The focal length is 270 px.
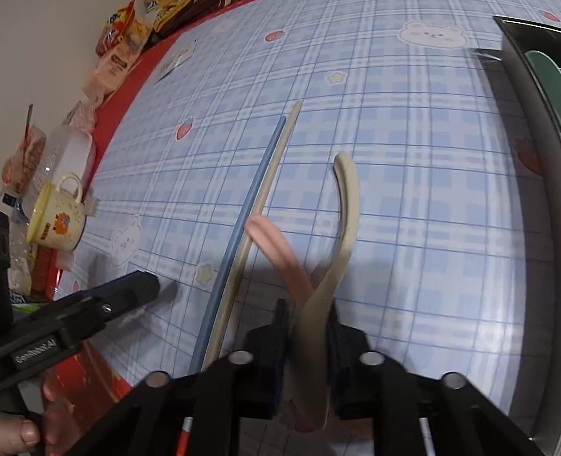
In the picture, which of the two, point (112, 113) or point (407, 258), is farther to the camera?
point (112, 113)

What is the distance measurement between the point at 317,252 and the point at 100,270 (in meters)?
0.27

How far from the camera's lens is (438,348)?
0.11 m

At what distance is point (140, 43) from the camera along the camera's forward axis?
1.916 feet

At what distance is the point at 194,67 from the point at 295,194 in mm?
309

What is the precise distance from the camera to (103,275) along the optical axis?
0.27 metres

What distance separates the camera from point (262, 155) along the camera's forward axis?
20.8 cm

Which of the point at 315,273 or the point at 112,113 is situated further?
the point at 112,113

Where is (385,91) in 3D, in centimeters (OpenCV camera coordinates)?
(7.7, -10.4, 17.7)

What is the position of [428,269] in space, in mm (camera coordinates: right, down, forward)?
(77, 21, 126)

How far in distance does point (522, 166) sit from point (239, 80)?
0.28 m

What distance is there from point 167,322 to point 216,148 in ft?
0.51

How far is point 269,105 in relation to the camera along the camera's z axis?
22.7 centimetres

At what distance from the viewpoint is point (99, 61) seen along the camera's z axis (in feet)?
1.77

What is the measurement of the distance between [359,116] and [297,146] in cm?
5.1

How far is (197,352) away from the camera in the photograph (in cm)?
17.5

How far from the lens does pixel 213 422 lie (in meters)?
0.05

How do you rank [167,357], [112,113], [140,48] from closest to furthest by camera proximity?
[167,357] → [112,113] → [140,48]

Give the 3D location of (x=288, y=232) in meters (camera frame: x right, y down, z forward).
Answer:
(0.005, 0.003, 0.173)

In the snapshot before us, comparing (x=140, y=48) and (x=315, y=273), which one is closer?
(x=315, y=273)

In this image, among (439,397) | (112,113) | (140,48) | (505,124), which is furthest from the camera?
(140,48)

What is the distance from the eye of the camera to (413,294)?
12.6 cm

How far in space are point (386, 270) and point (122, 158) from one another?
1.248 feet
